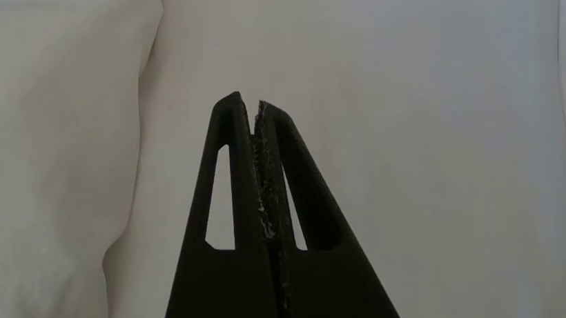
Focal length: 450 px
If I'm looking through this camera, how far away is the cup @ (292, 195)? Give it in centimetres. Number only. can't see any cup
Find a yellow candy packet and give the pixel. not in this picture
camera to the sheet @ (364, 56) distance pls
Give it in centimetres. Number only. 21.1
